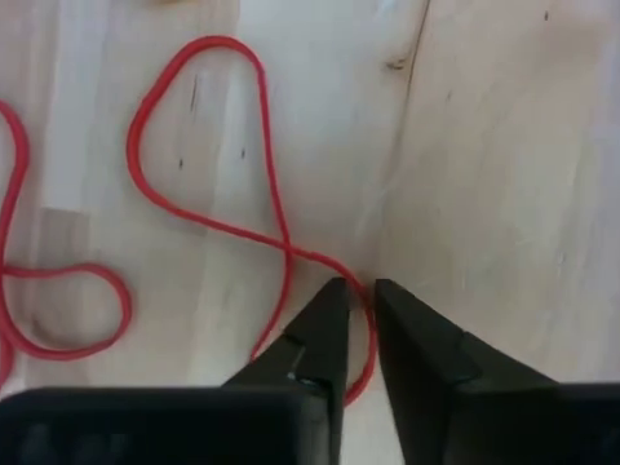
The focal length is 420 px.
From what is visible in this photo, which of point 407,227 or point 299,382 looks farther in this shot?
point 407,227

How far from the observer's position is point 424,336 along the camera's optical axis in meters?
0.074

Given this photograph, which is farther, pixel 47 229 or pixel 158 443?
pixel 47 229

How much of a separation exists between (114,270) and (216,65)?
5.5 cm

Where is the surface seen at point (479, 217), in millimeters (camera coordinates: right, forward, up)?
(41, 99, 4)

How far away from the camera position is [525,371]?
6.2 centimetres

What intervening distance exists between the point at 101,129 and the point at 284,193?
0.046 metres

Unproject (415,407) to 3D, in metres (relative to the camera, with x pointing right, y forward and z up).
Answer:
(0.019, 0.076, -0.032)

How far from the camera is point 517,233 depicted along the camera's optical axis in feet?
0.323

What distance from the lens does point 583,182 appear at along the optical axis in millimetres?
96

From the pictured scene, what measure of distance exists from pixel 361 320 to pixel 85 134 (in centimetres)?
7.9

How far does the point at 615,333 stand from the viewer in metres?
0.095

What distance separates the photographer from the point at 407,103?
0.316 feet

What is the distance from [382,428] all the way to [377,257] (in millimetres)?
45

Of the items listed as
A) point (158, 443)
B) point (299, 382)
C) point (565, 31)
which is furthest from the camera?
point (565, 31)

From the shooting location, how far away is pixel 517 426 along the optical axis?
0.045 m

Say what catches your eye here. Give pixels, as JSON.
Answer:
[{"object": "red rubber band", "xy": [198, 142]}]

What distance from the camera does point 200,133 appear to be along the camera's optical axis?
99 mm
